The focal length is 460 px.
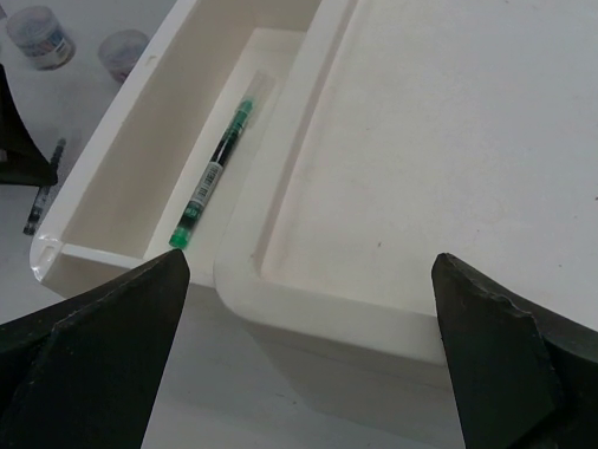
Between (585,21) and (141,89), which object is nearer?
(585,21)

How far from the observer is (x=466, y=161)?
0.619 ft

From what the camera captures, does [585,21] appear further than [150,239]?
No

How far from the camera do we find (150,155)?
0.906ft

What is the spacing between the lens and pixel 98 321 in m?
0.097

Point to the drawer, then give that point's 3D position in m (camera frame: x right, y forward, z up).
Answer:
(163, 98), at (-0.080, 0.277, 0.075)

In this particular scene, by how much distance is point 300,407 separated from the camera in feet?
1.248

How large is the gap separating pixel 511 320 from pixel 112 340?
0.083m

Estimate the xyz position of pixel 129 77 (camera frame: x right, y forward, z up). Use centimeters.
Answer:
(-9.5, 26.3, 8.3)

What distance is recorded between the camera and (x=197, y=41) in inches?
11.78

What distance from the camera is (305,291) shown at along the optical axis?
0.160 meters

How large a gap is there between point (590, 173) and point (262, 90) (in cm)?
22.3

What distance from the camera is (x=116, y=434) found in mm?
106

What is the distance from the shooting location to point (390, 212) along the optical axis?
183 millimetres

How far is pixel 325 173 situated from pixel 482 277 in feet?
0.306

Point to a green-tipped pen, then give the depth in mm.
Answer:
[216,175], 301 mm

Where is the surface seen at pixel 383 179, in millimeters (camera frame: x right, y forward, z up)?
(35, 191, 19)

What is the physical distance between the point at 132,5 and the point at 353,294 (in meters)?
0.648

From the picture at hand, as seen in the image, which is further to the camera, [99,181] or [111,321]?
[99,181]
